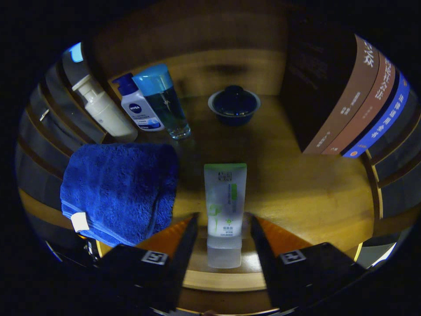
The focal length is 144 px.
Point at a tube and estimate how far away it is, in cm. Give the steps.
Position in the image: (224, 206)
Edges: (206, 215), (243, 215)
Size in the image = 243 - 206 = 37 px
Real size: about 4.1 cm
Distance from the camera = focal length * real size / size in the image = 144 * 4.1 / 37 = 16.0 cm
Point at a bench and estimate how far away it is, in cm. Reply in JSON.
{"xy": [292, 185], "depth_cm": 17.6}
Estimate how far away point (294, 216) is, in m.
0.157
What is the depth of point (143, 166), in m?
0.139
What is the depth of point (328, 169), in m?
0.179
